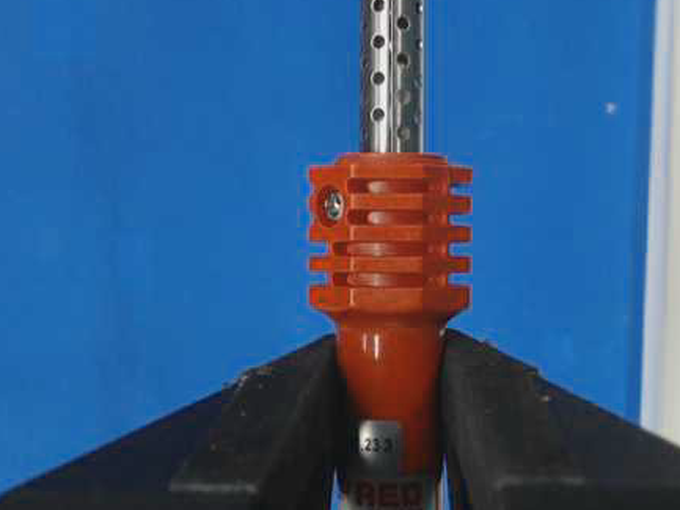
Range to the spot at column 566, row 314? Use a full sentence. The depth of the spot at column 566, row 314 is 32 cm.
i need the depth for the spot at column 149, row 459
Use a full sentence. Along the camera's viewing axis, the spot at column 149, row 459 is 9 cm out.
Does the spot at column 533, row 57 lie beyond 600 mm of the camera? Nope.
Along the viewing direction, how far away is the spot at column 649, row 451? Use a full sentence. Seen from the camera, the spot at column 649, row 451 lies at a depth of 9 cm.
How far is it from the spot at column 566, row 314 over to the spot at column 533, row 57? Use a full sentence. The vector from the spot at column 566, row 314 to the spot at column 533, row 57 has a length of 8 cm.
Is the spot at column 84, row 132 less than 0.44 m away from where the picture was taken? Yep.
